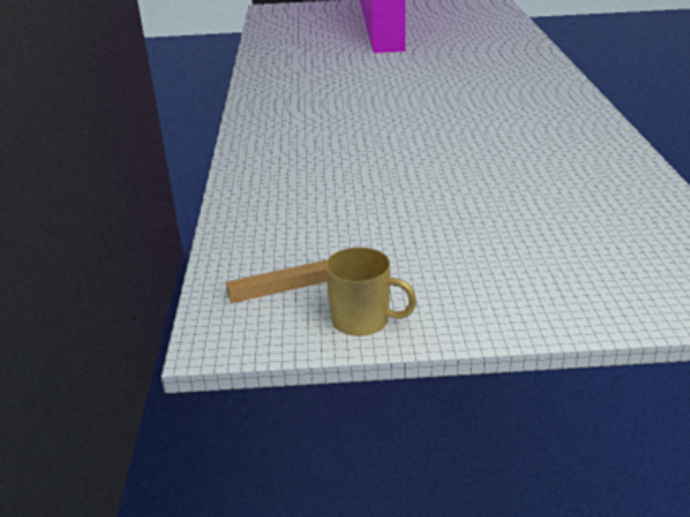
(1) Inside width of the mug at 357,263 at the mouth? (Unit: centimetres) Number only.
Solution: 7.7
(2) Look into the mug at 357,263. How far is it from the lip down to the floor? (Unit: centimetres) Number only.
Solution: 7.9
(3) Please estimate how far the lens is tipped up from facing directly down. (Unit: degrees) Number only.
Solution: 58
